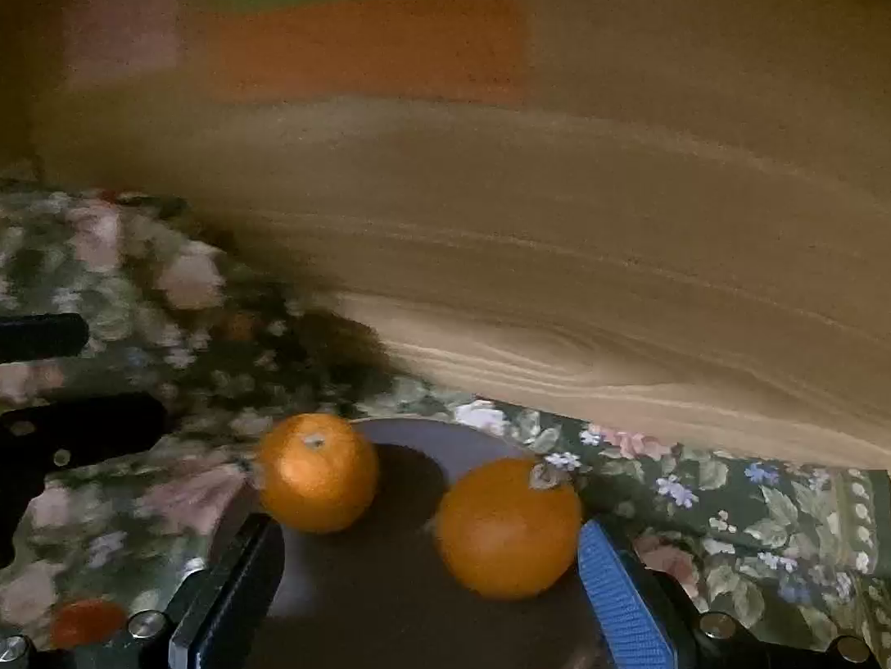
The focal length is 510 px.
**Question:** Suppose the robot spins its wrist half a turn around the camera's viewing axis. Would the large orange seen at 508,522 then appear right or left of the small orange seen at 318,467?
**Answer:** left

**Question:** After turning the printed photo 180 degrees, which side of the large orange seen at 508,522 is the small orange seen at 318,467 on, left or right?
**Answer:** right

